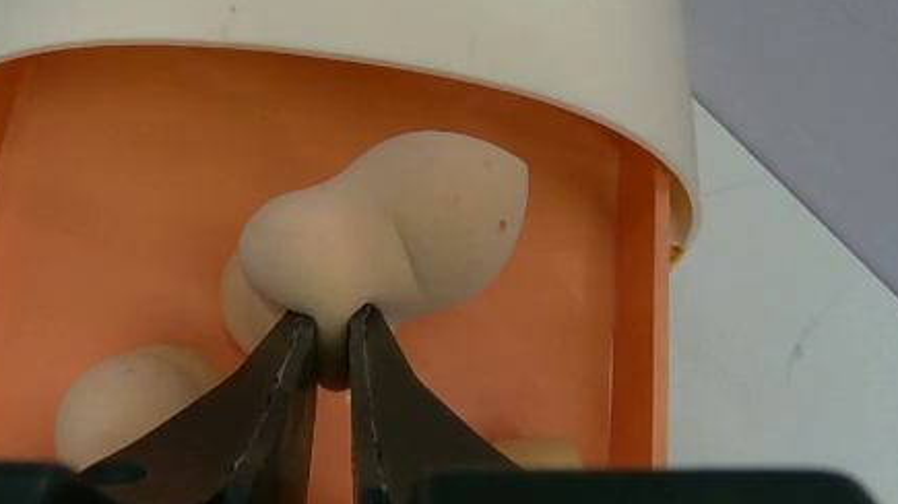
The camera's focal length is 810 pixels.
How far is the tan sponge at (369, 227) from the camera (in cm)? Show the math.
Physical span ≈ 3.0 cm
Endpoints: (345, 168), (408, 319)
Span in the image = √((408 − 345)² + (319 − 168)²) = 164 px
Distance = focal length × physical span / span in the image = 810 × 3.0 / 164 = 14.8 cm
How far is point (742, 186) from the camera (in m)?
0.446
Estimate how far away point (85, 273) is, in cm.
21.7
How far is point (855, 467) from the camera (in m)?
0.399
